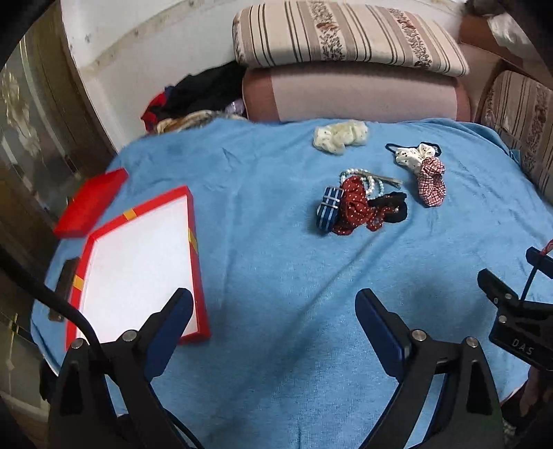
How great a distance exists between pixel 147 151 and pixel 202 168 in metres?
0.28

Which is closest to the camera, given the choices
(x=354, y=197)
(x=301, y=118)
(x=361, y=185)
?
(x=354, y=197)

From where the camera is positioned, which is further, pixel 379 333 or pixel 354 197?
pixel 354 197

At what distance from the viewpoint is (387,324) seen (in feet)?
0.24

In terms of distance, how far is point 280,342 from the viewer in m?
0.20

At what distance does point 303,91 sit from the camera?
504 mm

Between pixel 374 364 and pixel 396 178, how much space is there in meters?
0.30

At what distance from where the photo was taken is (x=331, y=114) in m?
0.54

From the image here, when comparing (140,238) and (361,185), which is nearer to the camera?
(361,185)

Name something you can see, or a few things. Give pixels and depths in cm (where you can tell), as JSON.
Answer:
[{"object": "cream scrunchie", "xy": [340, 136], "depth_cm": 37.9}, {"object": "red checked scrunchie", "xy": [431, 183], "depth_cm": 26.3}, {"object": "red dotted scrunchie", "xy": [354, 207], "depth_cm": 24.6}, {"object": "black scrunchie", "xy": [394, 204], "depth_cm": 26.6}, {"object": "pearl bracelet", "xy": [366, 180]}, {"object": "open red box", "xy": [144, 265], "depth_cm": 27.9}]

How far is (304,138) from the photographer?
0.45 metres

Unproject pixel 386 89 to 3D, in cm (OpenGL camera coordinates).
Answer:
(32.6, 41.5, -45.5)

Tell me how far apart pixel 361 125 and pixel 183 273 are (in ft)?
1.44

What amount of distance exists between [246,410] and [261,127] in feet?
2.00

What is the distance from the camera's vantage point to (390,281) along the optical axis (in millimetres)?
217

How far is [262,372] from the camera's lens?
0.582 feet

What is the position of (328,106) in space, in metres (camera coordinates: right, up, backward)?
(0.152, 0.360, -0.524)

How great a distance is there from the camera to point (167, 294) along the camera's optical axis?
0.24 m
